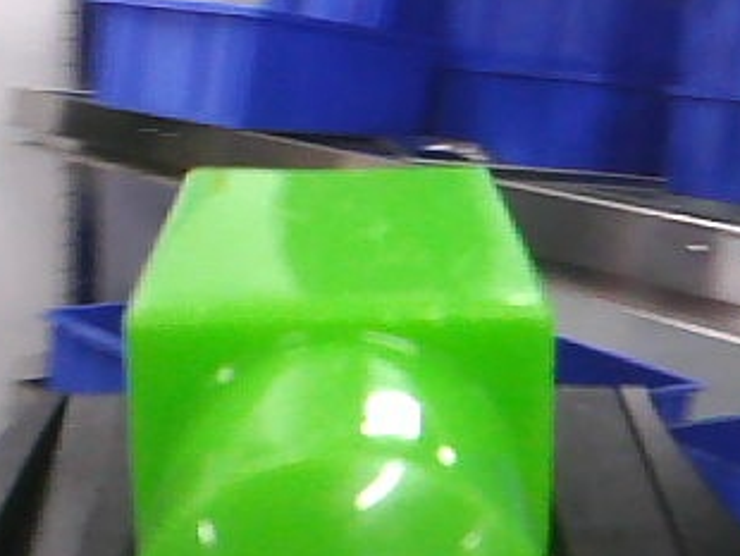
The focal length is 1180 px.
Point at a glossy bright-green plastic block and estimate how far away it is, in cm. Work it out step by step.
Pixel: (337, 332)
Edges: (132, 462), (552, 462)
Apparent size = 552 − 132 = 420 px
Physical size ≈ 3.2 cm
Depth = focal length × physical size / apparent size = 1180 × 3.2 / 420 = 9.0 cm
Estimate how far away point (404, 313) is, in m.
0.09
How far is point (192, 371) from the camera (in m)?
0.09
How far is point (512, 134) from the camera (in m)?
2.06
